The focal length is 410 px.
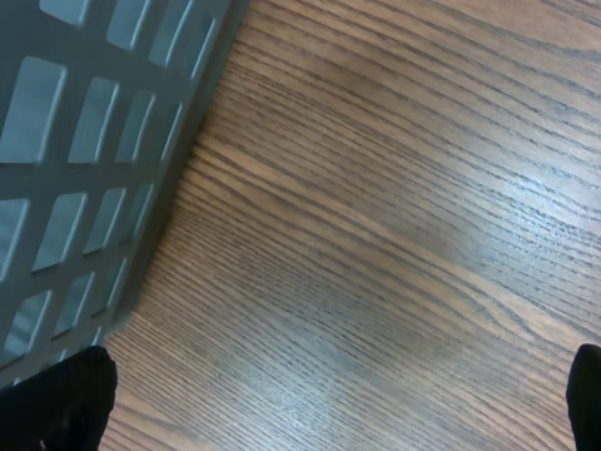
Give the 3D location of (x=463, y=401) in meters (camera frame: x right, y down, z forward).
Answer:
(0.085, 0.091, 0.203)

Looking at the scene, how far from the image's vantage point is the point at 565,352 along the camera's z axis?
6.9cm

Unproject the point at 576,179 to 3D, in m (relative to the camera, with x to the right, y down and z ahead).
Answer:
(0.129, -0.021, 0.179)

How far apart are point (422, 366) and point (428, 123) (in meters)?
0.12

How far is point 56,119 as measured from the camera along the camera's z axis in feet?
0.37

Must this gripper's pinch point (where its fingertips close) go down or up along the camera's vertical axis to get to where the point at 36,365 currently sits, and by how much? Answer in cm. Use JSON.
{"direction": "down", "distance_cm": 1.9}

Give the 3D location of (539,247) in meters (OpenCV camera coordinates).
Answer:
(0.115, 0.011, 0.187)

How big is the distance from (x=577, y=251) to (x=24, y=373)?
237 millimetres

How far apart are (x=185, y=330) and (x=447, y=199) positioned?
0.533ft

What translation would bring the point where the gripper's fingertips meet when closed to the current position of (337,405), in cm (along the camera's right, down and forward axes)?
(1.4, 6.5, 12.6)

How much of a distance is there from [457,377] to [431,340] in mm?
24

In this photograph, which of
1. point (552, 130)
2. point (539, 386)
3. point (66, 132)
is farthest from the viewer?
point (552, 130)

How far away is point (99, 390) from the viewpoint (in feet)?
0.32

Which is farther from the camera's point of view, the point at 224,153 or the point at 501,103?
the point at 224,153

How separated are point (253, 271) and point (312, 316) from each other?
0.04 m

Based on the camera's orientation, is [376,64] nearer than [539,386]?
No

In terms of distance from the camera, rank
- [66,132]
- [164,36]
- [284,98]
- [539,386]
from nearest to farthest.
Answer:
[539,386], [66,132], [164,36], [284,98]

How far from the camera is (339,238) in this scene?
0.692 ft

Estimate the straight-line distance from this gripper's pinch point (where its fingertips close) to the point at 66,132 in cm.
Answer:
9.6

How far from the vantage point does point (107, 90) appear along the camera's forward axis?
0.422 feet

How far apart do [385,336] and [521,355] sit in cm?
6.8

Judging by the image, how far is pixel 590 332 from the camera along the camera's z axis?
184 millimetres

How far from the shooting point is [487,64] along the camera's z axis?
184mm

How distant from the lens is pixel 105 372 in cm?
10.0

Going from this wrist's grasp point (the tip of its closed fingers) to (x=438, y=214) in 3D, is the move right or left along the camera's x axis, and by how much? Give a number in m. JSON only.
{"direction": "right", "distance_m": 0.062}

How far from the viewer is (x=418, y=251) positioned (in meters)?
0.20
